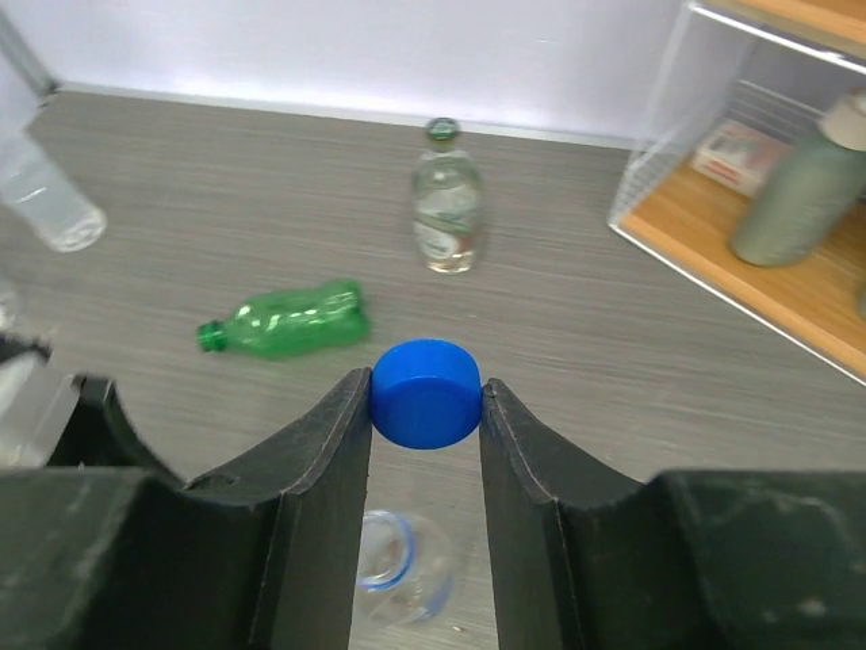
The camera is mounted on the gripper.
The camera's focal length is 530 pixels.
**If the arm swaps the places of the labelled bottle @ (x=295, y=321) and the small round blue plastic cap @ (x=425, y=393), which way does the labelled bottle @ (x=295, y=321) travel in the image, right or left?
A. left B. right**
B.

**If the small round blue plastic cap @ (x=425, y=393) were turned to face toward the labelled bottle @ (x=295, y=321), which way would it face in the image, left or right?
A. right B. left**
B.

**In a depth map coloured red for near and blue for far, would the labelled bottle @ (x=295, y=321) be bluer than the small round blue plastic cap @ (x=425, y=393)?
A. yes B. no**
A.

